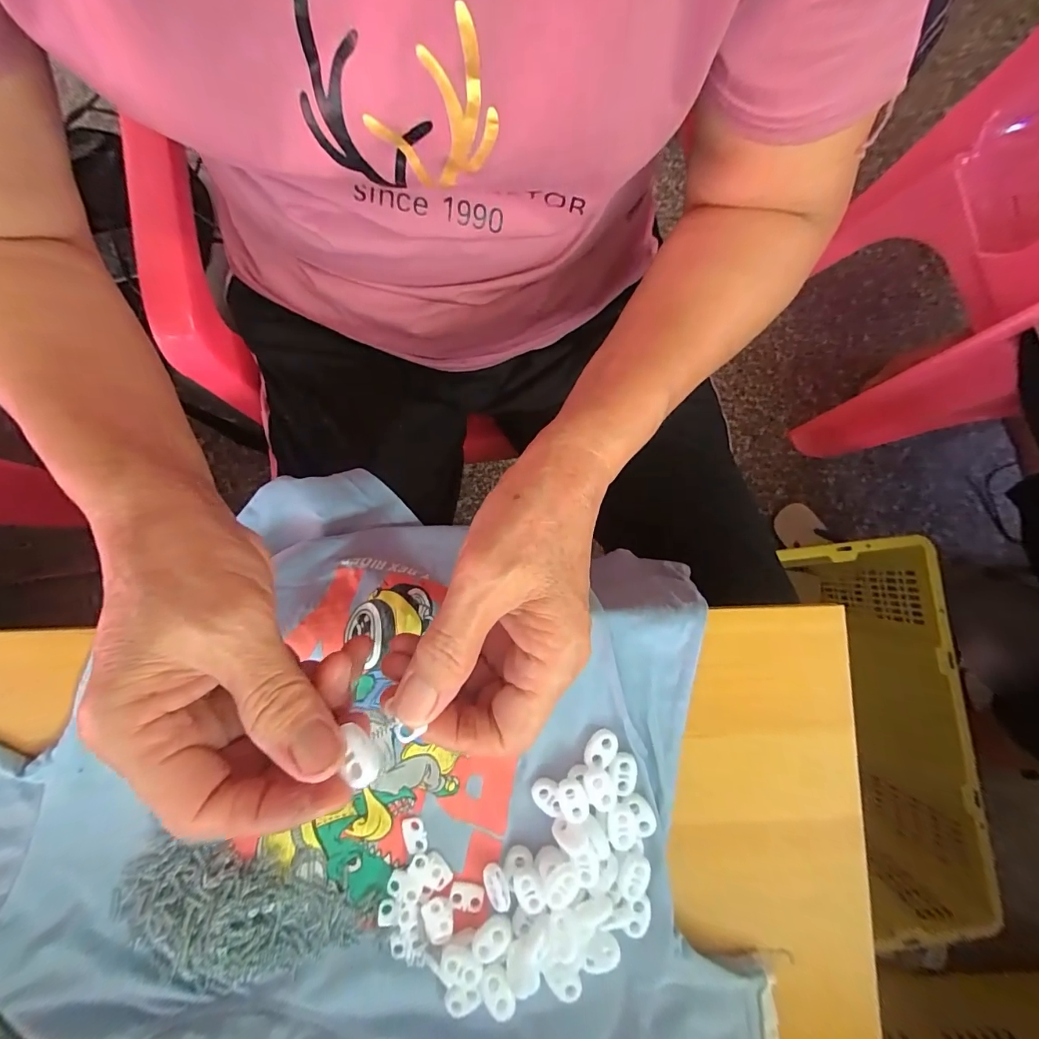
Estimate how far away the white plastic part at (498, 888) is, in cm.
23.9
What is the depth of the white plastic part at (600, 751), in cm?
24.9
